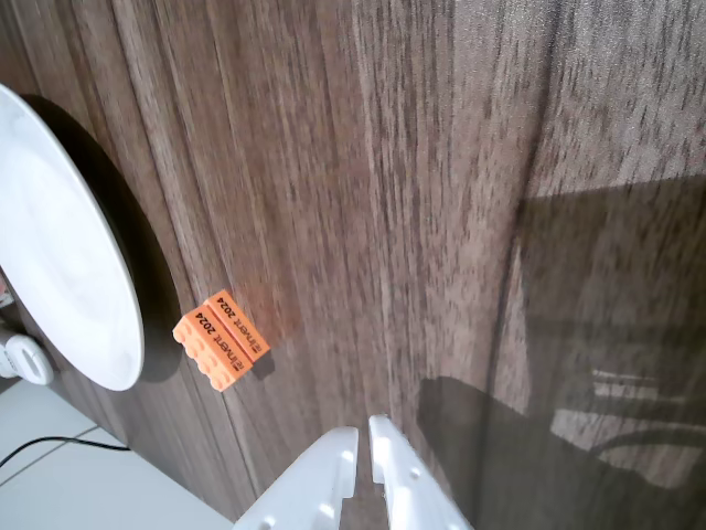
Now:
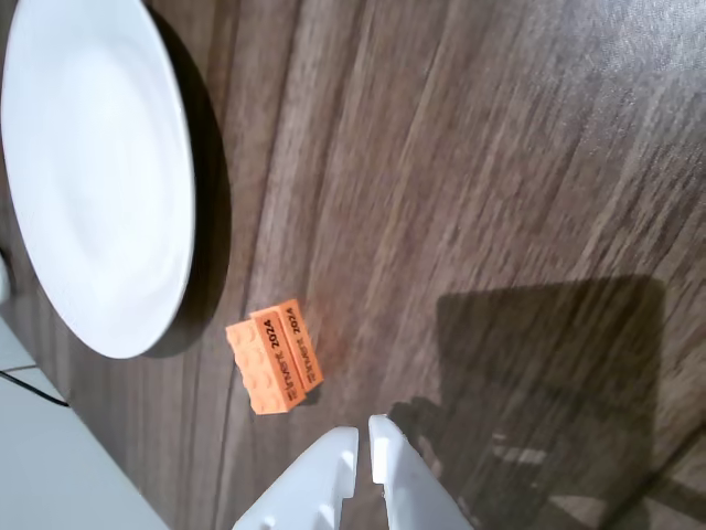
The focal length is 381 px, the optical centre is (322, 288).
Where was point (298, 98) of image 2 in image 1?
[154, 126]
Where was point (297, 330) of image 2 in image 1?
[232, 314]
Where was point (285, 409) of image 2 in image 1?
[233, 379]
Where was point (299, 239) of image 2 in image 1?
[205, 239]
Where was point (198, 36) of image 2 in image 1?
[77, 106]
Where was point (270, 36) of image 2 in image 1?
[118, 86]
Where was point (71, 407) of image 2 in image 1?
[132, 450]
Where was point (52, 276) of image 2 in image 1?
[64, 342]
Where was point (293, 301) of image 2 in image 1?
[223, 292]
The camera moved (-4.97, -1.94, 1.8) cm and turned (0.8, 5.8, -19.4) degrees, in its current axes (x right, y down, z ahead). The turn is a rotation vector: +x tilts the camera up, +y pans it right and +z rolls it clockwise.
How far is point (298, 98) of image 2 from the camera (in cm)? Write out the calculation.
In image 1: (154, 126)
Lens distortion: small
With the camera's turn undone = (154, 126) rotated by (-0.8, -5.8, 19.4) degrees = (174, 71)
Shift in x = 174 - 298 = -124 px
Pixels from centre = 174 - 322 = -148 px
Depth = (focal length * move right - pixels from centre * move ahead) / shift = (381 * (-4.97) - (-148) * 1.8) / (-124) = (-1893.57 - (-266.4)) / (-124) = -1627.17 / (-124) = 13.1 cm
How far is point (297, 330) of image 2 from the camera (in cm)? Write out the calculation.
In image 1: (232, 314)
Lens distortion: small
With the camera's turn undone = (232, 314) rotated by (-0.8, -5.8, 19.4) degrees = (186, 281)
Shift in x = 186 - 297 = -111 px
Pixels from centre = 186 - 322 = -136 px
Depth = (focal length * move right - pixels from centre * move ahead) / shift = (381 * (-4.97) - (-136) * 1.8) / (-111) = (-1893.57 - (-244.8)) / (-111) = -1648.77 / (-111) = 14.9 cm
